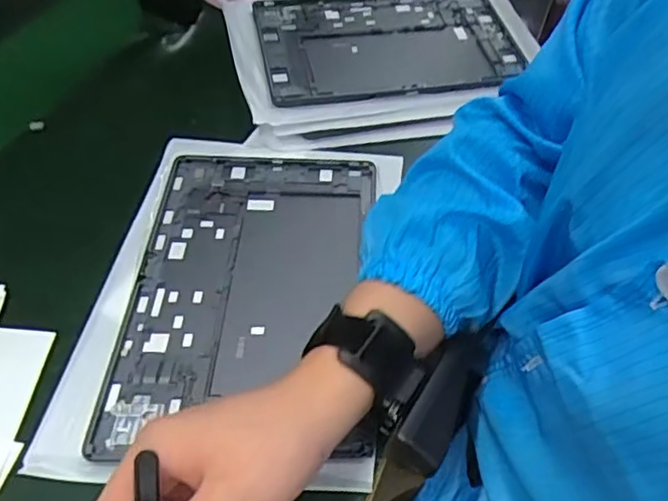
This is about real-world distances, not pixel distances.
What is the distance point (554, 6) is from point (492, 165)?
1.506ft

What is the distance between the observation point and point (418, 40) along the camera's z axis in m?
0.611

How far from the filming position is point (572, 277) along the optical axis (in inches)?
9.97

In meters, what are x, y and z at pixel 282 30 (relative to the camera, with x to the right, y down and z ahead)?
(-0.051, -0.226, 0.622)

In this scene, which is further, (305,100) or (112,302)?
(305,100)

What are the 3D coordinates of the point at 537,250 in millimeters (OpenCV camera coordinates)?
(116, 0, 329)

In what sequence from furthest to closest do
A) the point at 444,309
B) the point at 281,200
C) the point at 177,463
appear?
1. the point at 281,200
2. the point at 444,309
3. the point at 177,463

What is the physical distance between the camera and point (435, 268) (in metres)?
0.334

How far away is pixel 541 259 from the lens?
32.9cm

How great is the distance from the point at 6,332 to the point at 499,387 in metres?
0.326

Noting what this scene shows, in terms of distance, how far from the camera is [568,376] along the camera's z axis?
246mm

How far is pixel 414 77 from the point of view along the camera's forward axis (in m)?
0.559

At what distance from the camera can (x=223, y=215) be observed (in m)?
0.489

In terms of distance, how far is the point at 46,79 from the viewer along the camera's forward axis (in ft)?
1.915

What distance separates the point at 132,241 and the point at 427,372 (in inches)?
10.03

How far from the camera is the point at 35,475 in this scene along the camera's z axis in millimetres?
366

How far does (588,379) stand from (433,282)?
0.383ft

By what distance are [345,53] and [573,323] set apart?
0.433 m

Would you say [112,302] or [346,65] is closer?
[112,302]

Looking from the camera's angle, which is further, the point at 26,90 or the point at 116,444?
the point at 26,90

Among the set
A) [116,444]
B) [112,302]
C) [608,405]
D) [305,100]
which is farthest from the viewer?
[305,100]

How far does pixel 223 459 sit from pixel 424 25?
0.497 metres

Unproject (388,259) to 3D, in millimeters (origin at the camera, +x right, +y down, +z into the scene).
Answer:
(32, 5, 346)
